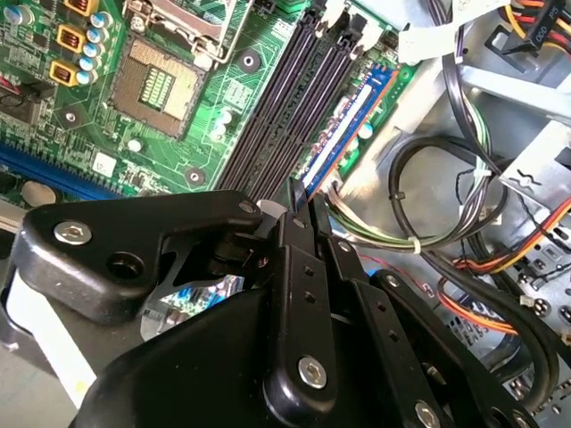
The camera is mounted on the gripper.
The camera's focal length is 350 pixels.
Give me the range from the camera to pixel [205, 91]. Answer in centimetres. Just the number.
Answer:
19
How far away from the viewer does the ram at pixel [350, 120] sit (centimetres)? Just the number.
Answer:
20
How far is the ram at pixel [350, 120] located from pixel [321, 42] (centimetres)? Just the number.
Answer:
4
